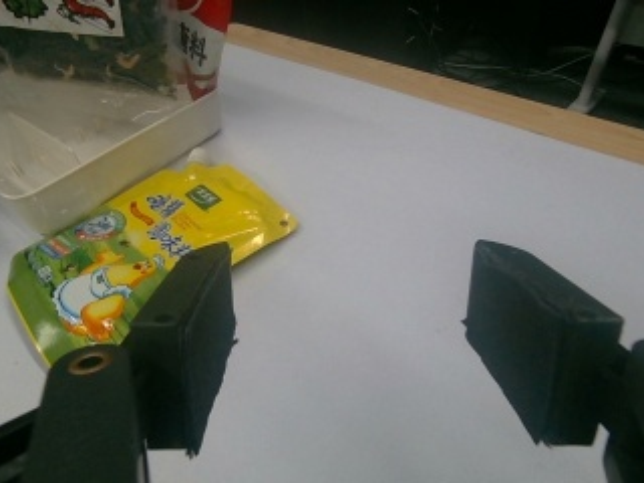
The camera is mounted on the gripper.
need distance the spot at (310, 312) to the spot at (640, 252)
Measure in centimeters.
That's roughly 24.5 centimeters.
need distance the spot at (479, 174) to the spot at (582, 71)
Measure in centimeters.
That's roughly 176.1 centimeters.
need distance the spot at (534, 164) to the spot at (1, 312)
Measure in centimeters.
That's roughly 45.8 centimeters.
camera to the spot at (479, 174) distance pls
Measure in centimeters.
Approximately 39.5 centimeters.
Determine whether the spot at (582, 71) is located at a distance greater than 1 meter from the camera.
Yes
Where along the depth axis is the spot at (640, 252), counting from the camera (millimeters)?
That's 322 millimeters.
